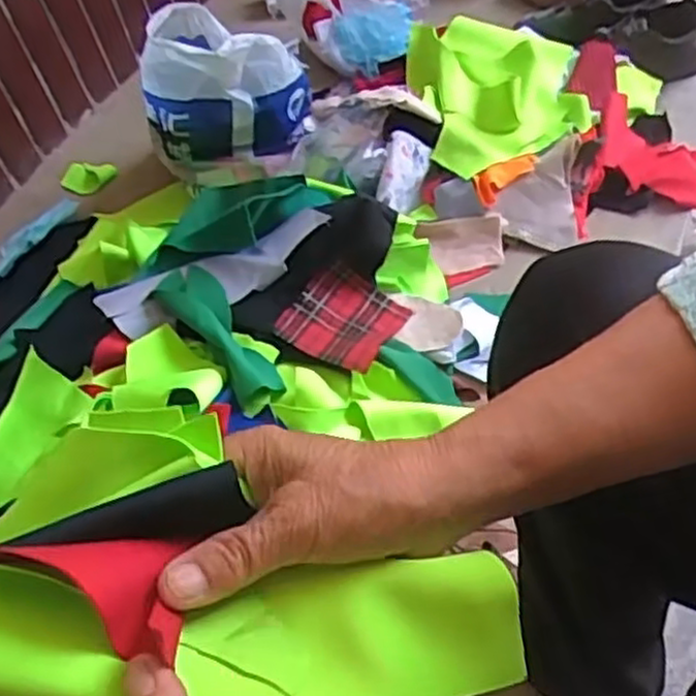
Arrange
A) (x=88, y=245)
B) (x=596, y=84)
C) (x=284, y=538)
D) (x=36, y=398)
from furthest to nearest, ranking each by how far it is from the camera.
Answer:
1. (x=596, y=84)
2. (x=88, y=245)
3. (x=36, y=398)
4. (x=284, y=538)

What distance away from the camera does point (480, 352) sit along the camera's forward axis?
0.941 meters

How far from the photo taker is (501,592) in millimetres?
320

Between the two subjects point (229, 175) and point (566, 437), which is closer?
point (566, 437)

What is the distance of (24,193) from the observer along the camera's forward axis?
1279mm

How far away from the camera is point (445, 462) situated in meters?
0.310

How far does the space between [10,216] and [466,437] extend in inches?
44.32

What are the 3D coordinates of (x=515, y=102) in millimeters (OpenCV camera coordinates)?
(238, -348, 1127)

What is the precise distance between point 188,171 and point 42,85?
1.155 ft

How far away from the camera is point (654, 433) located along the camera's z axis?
1.070ft

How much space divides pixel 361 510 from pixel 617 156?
0.928m

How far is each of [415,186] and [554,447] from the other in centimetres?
81.0

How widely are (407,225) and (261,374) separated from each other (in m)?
0.270

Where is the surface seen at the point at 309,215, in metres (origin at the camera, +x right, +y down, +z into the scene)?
(-0.046, -0.157, 0.942)

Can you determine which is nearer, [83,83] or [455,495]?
[455,495]

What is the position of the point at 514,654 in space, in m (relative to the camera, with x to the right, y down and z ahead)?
(0.067, 0.123, 0.322)

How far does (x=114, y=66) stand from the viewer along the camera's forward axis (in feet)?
4.684

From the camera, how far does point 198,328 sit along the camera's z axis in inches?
35.18

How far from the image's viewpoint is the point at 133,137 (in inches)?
57.38

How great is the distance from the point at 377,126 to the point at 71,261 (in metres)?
0.462

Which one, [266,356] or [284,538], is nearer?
[284,538]

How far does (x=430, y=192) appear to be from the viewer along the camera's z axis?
3.643ft

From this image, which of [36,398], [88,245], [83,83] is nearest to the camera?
[36,398]
